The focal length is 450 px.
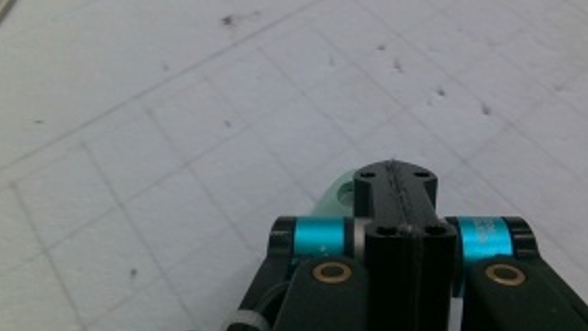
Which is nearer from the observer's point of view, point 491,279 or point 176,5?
point 491,279

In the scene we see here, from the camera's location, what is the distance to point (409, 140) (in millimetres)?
127

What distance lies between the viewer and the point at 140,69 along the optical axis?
151mm

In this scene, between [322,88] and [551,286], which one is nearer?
[551,286]

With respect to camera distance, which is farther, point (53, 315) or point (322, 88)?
point (322, 88)

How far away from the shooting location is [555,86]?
0.433ft

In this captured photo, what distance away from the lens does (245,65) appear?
0.148 metres

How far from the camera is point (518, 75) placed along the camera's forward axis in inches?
5.34

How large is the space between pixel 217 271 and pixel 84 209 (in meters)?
0.041

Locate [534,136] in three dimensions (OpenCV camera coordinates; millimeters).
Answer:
(69, -8, 123)

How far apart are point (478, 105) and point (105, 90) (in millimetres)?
114

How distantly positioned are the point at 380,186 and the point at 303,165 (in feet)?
0.127

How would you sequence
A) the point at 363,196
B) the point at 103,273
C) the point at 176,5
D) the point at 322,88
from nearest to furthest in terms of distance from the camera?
the point at 363,196 → the point at 103,273 → the point at 322,88 → the point at 176,5

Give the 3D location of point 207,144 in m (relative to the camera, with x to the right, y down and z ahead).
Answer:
(-0.024, -0.006, 0.133)

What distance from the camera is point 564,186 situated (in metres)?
0.114

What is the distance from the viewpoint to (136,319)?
10.8 cm

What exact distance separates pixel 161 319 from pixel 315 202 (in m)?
0.046

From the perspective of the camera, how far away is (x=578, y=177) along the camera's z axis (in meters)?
0.115

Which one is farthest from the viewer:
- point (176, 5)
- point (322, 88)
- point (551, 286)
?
point (176, 5)

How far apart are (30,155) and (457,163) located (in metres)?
0.120

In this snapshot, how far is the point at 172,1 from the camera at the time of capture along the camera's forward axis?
16.8 cm

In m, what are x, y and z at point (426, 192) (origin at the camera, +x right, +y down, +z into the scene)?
(0.027, 0.006, 0.091)
